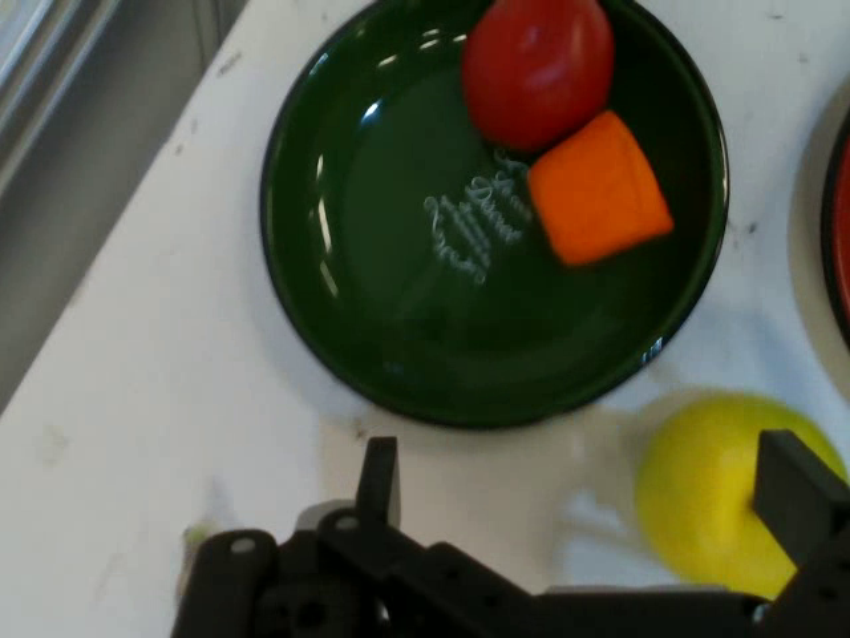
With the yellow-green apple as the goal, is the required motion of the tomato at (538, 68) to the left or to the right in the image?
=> right
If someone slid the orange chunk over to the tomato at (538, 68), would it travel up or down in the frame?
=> up
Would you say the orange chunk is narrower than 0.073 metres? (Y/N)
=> Y
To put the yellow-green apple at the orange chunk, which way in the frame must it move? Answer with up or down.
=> up
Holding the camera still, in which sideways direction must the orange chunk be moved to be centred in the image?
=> left
